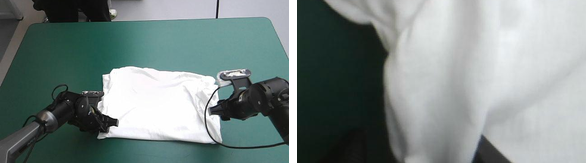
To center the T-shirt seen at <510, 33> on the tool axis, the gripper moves 3.4 centimetres to the right and 4.7 centimetres up.
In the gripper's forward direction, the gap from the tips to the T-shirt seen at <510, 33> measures 0.5 centimetres.
